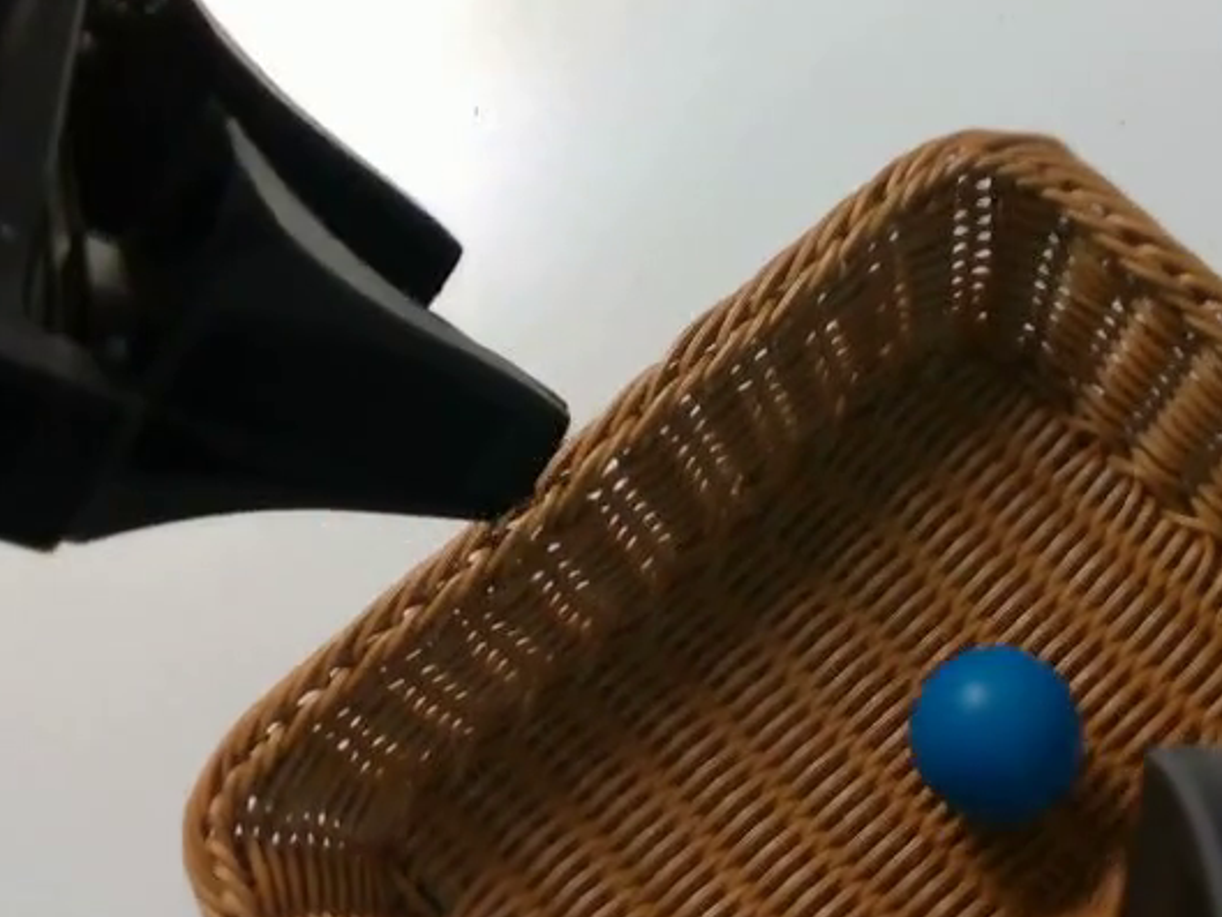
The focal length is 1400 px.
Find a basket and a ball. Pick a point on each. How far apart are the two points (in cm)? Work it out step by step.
Basket: at (724, 493), depth ≈ 41.5 cm
Ball: at (999, 733), depth ≈ 35.4 cm
Offset in the image plane ≈ 9.0 cm
Depth offset = 41.5 − 35.4 = 6.1 cm
Distance = √(offset in the image plane² + depth offset²) = √(9.0² + 6.1²) = 10.9 cm
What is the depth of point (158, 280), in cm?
17.2
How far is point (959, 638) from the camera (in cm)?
40.1
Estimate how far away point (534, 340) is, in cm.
46.2
